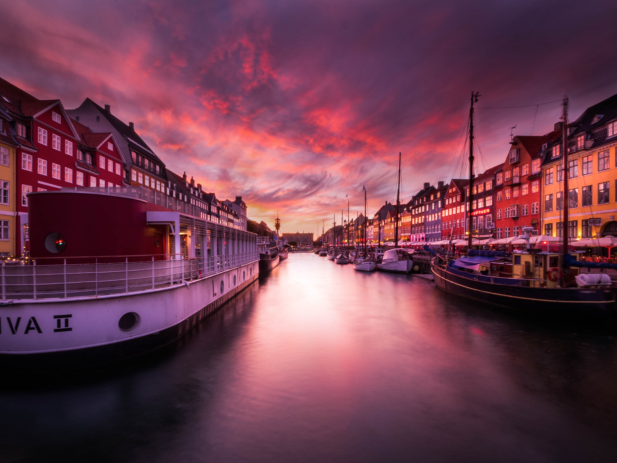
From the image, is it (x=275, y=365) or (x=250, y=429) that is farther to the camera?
(x=275, y=365)

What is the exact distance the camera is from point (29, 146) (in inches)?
1003

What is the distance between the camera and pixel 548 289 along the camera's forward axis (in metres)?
17.7

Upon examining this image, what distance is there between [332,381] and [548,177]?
136 feet

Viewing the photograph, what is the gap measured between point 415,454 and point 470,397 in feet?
12.2

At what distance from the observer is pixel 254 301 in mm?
25611

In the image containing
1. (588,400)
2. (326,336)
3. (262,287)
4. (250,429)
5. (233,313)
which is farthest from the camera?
(262,287)

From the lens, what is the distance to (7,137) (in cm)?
2368

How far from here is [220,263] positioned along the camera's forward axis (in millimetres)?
21798

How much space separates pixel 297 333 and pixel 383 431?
30.6 feet

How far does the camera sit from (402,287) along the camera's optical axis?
34996 mm

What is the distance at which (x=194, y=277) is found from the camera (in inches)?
597

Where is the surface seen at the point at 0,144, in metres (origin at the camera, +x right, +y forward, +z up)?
(-24.45, 23.53, 6.88)

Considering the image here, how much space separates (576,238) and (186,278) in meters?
37.2

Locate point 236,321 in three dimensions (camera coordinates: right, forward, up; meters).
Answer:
(-4.41, 18.47, -5.54)

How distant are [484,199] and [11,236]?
60638mm

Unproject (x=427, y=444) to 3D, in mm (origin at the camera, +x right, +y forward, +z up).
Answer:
(2796, 7166, -5008)

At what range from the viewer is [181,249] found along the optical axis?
1953 centimetres

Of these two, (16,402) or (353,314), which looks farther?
(353,314)

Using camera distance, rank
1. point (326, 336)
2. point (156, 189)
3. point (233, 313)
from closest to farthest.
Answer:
point (326, 336) < point (233, 313) < point (156, 189)

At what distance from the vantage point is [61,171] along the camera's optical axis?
2931 cm

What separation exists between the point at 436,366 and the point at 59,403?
12.6m
